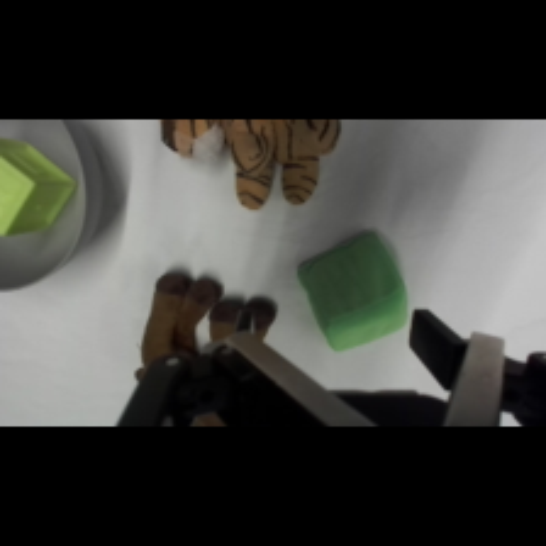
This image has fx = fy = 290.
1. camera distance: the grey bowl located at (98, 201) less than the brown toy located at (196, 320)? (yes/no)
Yes
